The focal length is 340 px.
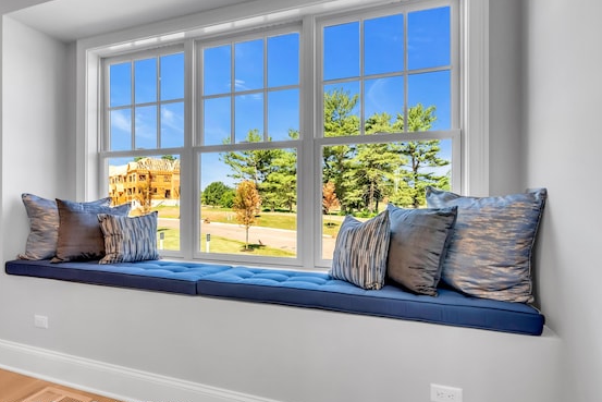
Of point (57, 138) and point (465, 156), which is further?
point (57, 138)

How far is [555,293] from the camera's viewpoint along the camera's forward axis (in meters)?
1.41

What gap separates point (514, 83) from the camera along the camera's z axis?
1.79 meters

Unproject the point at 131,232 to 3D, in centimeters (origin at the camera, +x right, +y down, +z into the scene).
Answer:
(-118, 22, 232)

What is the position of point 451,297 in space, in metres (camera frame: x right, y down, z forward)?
(0.67, 0.43, 1.55)

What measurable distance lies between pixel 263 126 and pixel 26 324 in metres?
2.16

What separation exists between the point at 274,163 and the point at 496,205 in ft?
4.47

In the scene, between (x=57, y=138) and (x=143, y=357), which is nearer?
(x=143, y=357)

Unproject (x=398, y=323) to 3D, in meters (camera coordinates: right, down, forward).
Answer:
(0.43, 0.54, 1.54)

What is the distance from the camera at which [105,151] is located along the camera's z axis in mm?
2846

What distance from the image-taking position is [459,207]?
1.69m

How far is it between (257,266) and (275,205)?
445 millimetres

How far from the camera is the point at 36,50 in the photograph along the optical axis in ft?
8.60

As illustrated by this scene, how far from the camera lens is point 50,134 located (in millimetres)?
2718

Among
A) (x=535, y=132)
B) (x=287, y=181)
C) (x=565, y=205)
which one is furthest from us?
(x=287, y=181)

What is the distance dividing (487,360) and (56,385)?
2.42 metres

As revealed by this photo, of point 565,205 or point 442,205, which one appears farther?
point 442,205

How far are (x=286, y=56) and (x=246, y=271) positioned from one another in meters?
1.48

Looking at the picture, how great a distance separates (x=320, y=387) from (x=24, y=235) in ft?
8.11

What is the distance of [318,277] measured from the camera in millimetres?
1930

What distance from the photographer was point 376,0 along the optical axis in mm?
2108

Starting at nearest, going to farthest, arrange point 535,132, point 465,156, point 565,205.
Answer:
point 565,205 → point 535,132 → point 465,156

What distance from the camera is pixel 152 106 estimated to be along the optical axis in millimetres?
2725
